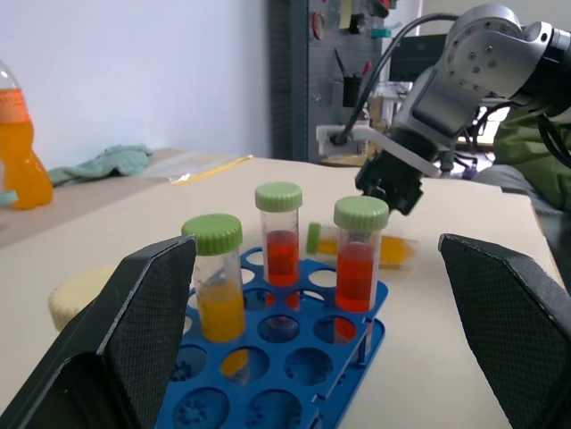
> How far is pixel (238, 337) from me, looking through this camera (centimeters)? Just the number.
21.5
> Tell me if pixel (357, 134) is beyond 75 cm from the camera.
no
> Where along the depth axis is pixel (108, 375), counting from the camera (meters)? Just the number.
0.057
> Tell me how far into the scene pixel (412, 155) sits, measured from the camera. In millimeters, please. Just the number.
312
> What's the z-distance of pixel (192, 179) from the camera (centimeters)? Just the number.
68.1
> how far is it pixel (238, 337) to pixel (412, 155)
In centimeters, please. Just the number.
21.4
